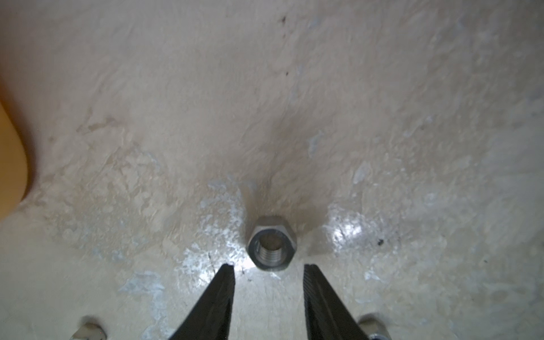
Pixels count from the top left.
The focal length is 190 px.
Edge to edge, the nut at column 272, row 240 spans 24 mm.
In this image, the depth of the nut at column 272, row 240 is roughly 107 mm.
